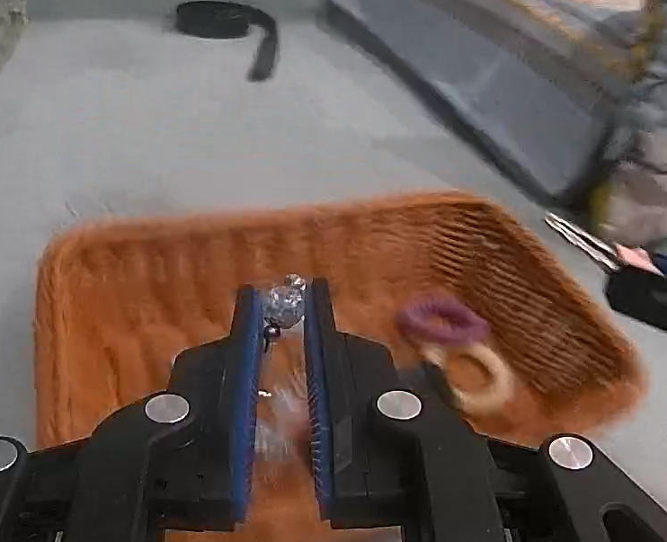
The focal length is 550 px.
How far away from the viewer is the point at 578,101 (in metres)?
0.525

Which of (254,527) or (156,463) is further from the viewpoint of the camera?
(254,527)

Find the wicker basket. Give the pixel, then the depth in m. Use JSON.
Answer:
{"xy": [143, 280], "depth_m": 0.302}

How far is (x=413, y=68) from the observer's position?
30.71 inches

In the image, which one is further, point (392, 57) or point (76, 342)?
point (392, 57)

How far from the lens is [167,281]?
0.308 m

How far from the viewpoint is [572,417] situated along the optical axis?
240 mm

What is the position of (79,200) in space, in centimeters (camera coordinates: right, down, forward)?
(-20.4, -5.1, 41.0)

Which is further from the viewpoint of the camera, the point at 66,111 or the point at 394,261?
the point at 66,111

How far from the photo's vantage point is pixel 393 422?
0.277 ft

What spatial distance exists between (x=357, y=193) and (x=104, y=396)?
306 millimetres

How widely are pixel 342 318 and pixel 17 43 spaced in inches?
28.87

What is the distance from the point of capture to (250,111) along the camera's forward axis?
600 mm

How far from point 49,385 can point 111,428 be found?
15.6 centimetres

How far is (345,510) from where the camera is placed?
7.6 cm

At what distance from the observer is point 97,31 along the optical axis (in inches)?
31.54

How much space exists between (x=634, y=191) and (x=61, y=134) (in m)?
0.551

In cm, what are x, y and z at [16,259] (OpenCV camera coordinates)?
(-22.0, 0.0, 34.3)
